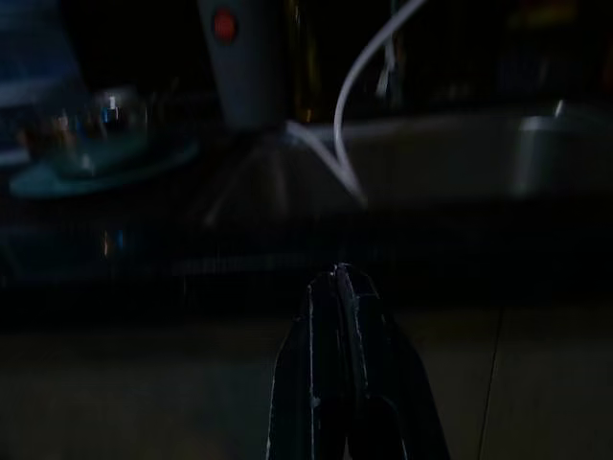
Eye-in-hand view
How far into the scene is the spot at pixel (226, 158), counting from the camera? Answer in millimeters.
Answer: 512 millimeters.
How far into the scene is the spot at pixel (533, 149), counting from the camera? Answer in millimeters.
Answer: 592 millimeters.
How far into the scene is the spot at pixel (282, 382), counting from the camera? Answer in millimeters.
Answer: 72 millimeters.
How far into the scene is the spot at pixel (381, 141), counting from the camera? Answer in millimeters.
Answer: 628 millimeters.
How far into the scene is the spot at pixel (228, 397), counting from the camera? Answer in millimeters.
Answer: 302 millimeters.
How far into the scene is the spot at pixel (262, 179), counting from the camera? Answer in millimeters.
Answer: 597 millimeters.
